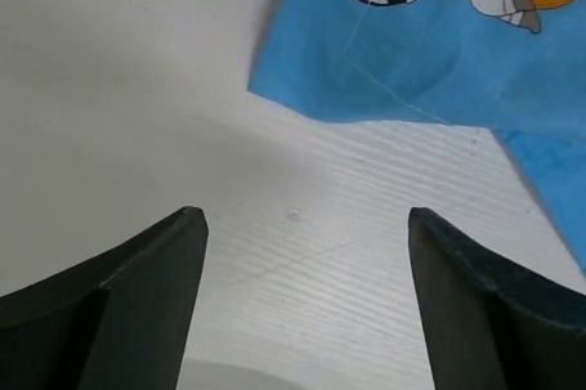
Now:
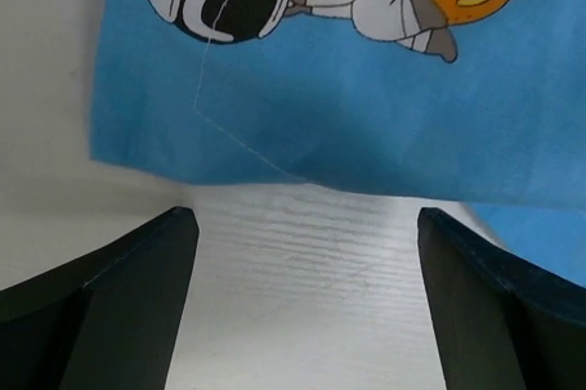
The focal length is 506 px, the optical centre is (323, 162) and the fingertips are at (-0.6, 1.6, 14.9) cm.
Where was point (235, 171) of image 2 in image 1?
[365, 107]
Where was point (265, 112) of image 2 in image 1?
[401, 58]
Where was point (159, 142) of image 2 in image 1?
[307, 80]
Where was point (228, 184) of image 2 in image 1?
[358, 121]
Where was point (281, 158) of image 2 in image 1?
[407, 94]
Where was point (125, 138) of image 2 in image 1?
[280, 75]
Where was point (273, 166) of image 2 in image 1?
[400, 100]
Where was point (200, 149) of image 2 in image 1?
[341, 87]
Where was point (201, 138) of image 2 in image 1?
[344, 78]
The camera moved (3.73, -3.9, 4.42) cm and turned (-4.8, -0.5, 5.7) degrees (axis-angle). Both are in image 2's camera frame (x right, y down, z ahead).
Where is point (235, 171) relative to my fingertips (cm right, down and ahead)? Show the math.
Match in image 1: (365, 107)
Lens distortion: small
Corrected for the turn = (365, 107) rotated by (4.8, 0.5, -5.7) degrees = (362, 59)
Parallax in x = 362 - 235 = 127 px
Pixels from centre = 362 - 323 = 39 px
Depth = (focal length · move right - pixels from centre · move ahead) / parallax = (506 · 3.73 - 39 · 4.42) / 127 = (1887.38 - 172.38) / 127 = 1715 / 127 = 13.5 cm
Right of the camera = (x - centre x) · depth / focal length = (235 - 323) · 13.5 / 506 = -2.3 cm
Down from the camera = (y - centre y) · depth / focal length = (171 - 162) · 13.5 / 506 = 0.2 cm
Offset = (right, down, depth) - fingertips = (-2.3, 0.2, 13.5) - (-0.6, 1.6, 14.9) = (-1.7, -1.4, -1.4) cm
Would closing now pinch that exact spot? no
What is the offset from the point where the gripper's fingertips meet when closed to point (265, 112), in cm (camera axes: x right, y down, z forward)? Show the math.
Match in image 1: (401, 58)
Lens distortion: small
Corrected for the turn = (401, 58) rotated by (4.8, 0.5, -5.7) degrees = (394, 5)
Parallax in x = 394 - 265 = 129 px
Pixels from centre = 394 - 323 = 71 px
Depth = (focal length · move right - pixels from centre · move ahead) / parallax = (506 · 3.73 - 71 · 4.42) / 129 = (1887.38 - 313.82) / 129 = 1573.56 / 129 = 12.2 cm
Right of the camera = (x - centre x) · depth / focal length = (265 - 323) · 12.2 / 506 = -1.4 cm
Down from the camera = (y - centre y) · depth / focal length = (112 - 162) · 12.2 / 506 = -1.2 cm
Offset = (right, down, depth) - fingertips = (-1.4, -1.2, 12.2) - (-0.6, 1.6, 14.9) = (-0.8, -2.8, -2.7) cm
Would closing now pinch that exact spot? no
